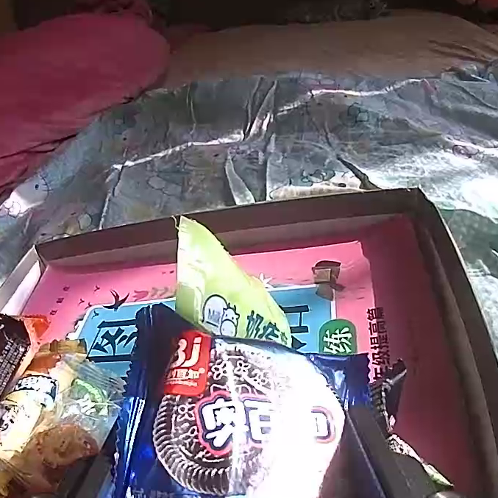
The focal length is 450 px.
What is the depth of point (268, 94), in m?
0.538
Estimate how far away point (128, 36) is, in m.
0.872
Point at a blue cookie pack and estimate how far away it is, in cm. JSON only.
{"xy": [229, 429], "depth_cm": 9.8}
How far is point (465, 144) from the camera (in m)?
0.399
